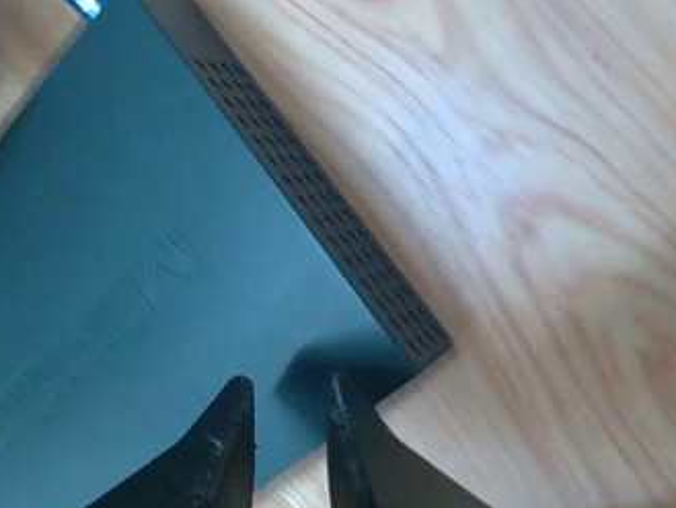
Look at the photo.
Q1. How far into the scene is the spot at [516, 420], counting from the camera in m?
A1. ~0.163 m.

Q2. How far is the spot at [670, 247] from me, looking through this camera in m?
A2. ~0.148 m.

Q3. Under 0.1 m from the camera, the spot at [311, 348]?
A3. No.

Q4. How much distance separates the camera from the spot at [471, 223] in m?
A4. ~0.162 m.

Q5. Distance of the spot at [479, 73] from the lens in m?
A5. ~0.158 m.

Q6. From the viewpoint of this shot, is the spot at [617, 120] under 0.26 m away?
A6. Yes.

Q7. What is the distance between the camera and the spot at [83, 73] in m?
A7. ~0.163 m.

